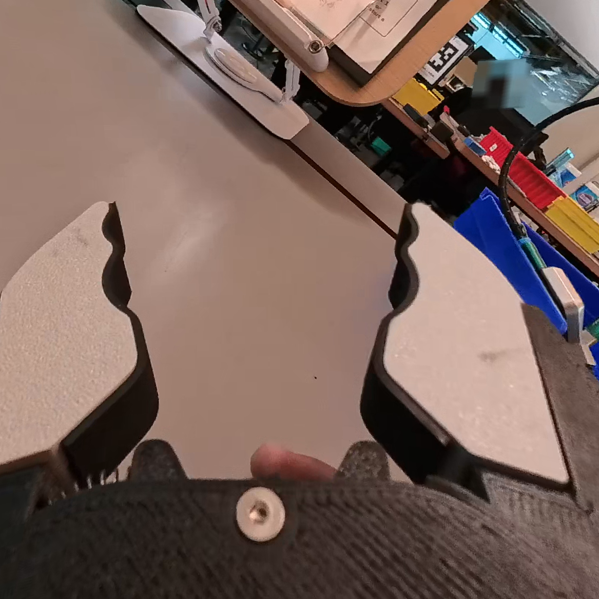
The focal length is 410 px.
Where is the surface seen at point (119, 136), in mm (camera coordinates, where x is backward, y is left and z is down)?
(-247, 120, -109)

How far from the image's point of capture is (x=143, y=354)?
75 millimetres

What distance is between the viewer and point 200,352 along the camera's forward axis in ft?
0.649

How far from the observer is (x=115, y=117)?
253 millimetres

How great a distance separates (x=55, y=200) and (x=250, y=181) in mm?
173

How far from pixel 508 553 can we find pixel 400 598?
0.046 feet

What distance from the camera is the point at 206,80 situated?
15.79 inches

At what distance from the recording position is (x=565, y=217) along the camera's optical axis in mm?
1741

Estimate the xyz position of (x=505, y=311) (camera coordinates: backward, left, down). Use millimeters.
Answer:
(-91, -41, 1)

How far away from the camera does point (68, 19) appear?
11.22 inches

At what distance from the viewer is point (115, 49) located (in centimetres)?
31.1

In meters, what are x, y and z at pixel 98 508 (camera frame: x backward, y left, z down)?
(-0.053, 0.025, 0.024)

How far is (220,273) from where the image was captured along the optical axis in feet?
0.784

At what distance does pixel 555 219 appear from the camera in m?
1.763
